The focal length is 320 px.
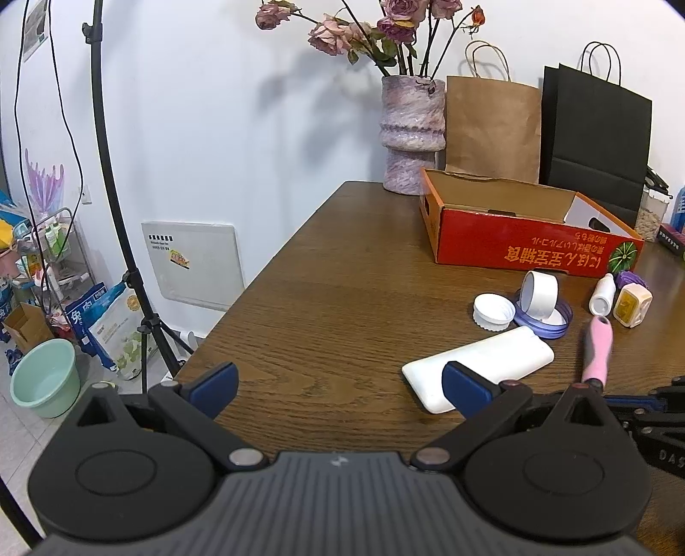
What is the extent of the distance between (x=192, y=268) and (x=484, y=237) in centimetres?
97.1

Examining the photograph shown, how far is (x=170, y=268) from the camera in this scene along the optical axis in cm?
106.4

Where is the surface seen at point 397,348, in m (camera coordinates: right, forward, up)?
(0.046, 0.257, -0.052)

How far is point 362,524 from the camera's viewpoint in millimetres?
41

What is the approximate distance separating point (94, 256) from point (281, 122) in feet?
3.860

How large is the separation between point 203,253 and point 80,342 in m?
0.908

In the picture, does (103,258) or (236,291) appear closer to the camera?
(236,291)

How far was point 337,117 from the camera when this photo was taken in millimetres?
678

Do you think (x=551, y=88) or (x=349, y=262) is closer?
(x=349, y=262)

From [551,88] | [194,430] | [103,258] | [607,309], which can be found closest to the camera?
[194,430]

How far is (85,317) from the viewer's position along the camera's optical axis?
1.015 m

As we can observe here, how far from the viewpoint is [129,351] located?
1101 mm

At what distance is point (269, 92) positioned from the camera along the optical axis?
677 mm

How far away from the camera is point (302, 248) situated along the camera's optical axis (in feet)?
1.363

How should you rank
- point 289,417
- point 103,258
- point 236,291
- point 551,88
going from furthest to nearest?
point 103,258 → point 236,291 → point 551,88 → point 289,417

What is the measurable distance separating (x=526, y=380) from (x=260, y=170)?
0.785 metres

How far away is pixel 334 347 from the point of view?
0.851ft

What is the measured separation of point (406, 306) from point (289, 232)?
63.0 cm

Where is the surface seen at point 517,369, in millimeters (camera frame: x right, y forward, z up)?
(135, 212, -65)

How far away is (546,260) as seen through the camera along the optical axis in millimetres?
347

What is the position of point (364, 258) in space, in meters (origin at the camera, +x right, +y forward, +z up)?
(0.029, 0.391, 0.034)

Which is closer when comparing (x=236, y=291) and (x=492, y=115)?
(x=492, y=115)

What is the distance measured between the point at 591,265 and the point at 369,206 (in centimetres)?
38.3
